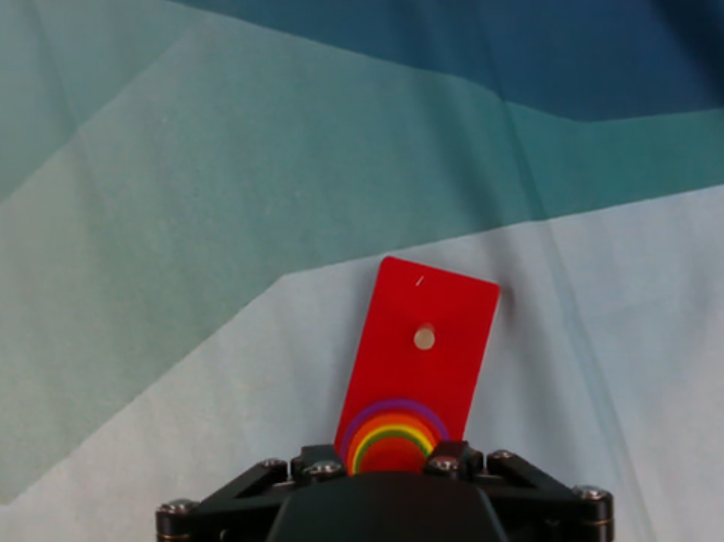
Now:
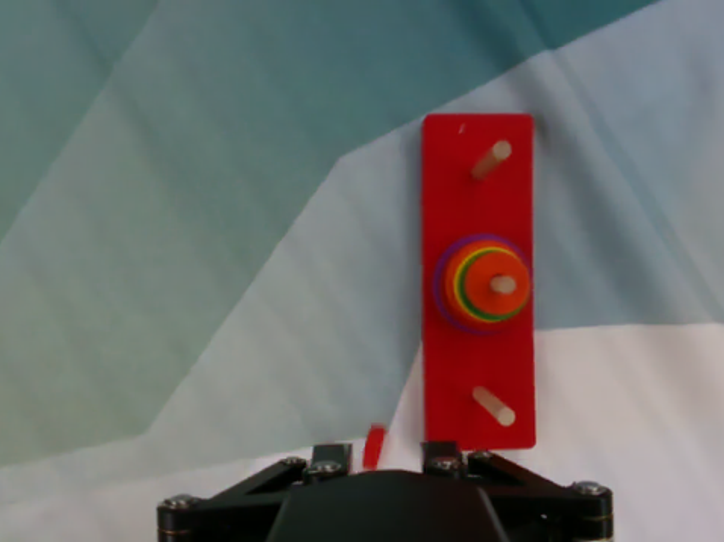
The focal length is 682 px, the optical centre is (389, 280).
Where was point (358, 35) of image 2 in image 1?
[339, 154]
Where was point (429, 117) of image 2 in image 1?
[389, 259]
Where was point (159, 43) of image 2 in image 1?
[135, 111]
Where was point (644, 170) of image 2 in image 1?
[608, 377]
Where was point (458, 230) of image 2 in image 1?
[382, 389]
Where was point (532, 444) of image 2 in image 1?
out of view
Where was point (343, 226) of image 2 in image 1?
[268, 347]
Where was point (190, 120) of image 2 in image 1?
[143, 196]
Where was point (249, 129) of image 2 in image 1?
[200, 221]
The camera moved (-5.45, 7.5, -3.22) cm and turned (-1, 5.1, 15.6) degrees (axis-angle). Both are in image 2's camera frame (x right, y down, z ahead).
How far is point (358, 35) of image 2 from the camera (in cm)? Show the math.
Match in image 1: (339, 154)
Lens distortion: small
Without the rotation = (339, 154) rotated by (1, -5.1, -15.6) degrees = (244, 167)
Parallax in y = 167 - 35 = 132 px
Pixels from centre = 167 - 280 = -113 px
Depth = (focal length × move down - pixels from centre × move ahead) / parallax = (682 × 7.5 - (-113) × (-3.22)) / 132 = (5115 - 363.86) / 132 = 4751.14 / 132 = 36.0 cm
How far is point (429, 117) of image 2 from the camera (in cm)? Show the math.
Match in image 1: (389, 259)
Lens distortion: small
Without the rotation = (389, 259) rotated by (1, -5.1, -15.6) degrees = (322, 256)
Parallax in y = 256 - 117 = 139 px
Pixels from centre = 256 - 280 = -24 px
Depth = (focal length × move down - pixels from centre × move ahead) / parallax = (682 × 7.5 - (-24) × (-3.22)) / 139 = (5115 - 77.28) / 139 = 5037.72 / 139 = 36.2 cm
